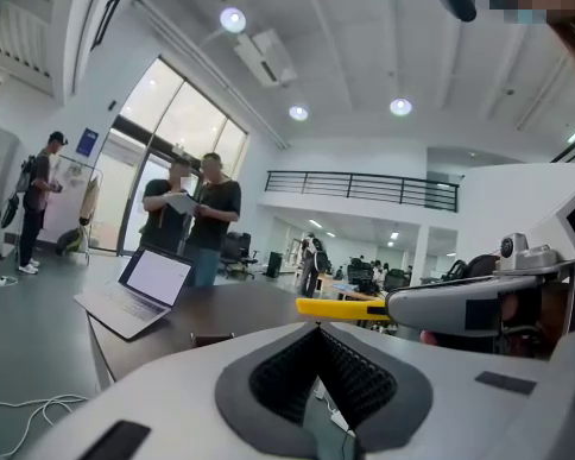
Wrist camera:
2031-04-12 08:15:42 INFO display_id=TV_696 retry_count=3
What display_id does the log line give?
TV_696
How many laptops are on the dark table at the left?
There is one laptop on the table.
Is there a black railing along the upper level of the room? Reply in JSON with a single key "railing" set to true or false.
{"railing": true}
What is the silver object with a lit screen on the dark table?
It is an open laptop.
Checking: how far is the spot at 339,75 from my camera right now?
about 3.83 m
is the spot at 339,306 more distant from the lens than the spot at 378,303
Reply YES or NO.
YES
